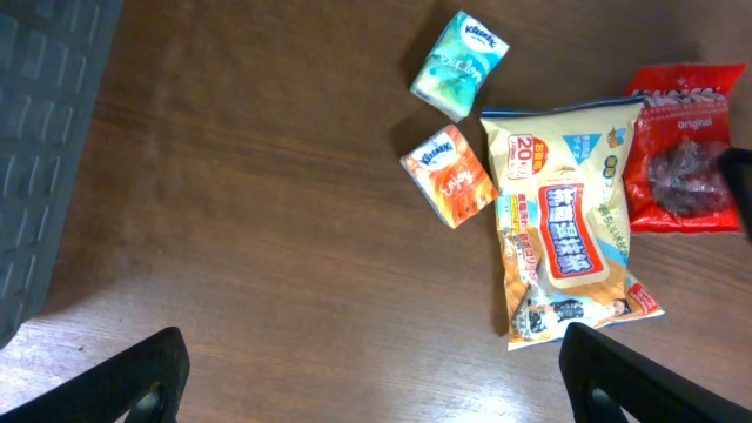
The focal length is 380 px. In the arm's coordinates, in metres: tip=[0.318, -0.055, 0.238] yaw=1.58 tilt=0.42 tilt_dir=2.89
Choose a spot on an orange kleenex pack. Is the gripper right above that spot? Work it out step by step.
Orange kleenex pack: at (444, 169)
Where the gripper would land: (344, 235)
Gap right in the image ≈ 0.083 m
Gap up in the image ≈ 0.058 m
Image right, in the arm's axes = (cos(yaw), sin(yaw)) = (cos(1.58), sin(1.58)) = (-0.009, 1.000)
Image up, in the arm's axes = (-sin(yaw), cos(yaw)) = (-1.000, -0.009)
Move = gap right × image right + gap up × image up = 0.083 × (-0.009, 1.000) + 0.058 × (-1.000, -0.009) = (-0.059, 0.082) m
Goal = tip + move = (0.318, -0.055) + (-0.059, 0.082) = (0.259, 0.027) m
Length of the move = √((-0.059)² + 0.082²) = 0.101 m
Lined up (within 0.02 m)? 0.101 ≥ 0.02, so no
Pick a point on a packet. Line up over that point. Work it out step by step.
Packet: at (559, 150)
Where the gripper would land: (344, 235)
Gap right in the image ≈ 0.182 m
Gap up in the image ≈ 0.075 m
Image right, in the arm's axes = (cos(yaw), sin(yaw)) = (cos(1.58), sin(1.58)) = (-0.009, 1.000)
Image up, in the arm's axes = (-sin(yaw), cos(yaw)) = (-1.000, -0.009)
Move = gap right × image right + gap up × image up = 0.182 × (-0.009, 1.000) + 0.075 × (-1.000, -0.009) = (-0.077, 0.181) m
Goal = tip + move = (0.318, -0.055) + (-0.077, 0.181) = (0.241, 0.126) m
Length of the move = √((-0.077)² + 0.181²) = 0.197 m
Lined up before the move (within 0.02 m)? 0.197 ≥ 0.02, so no
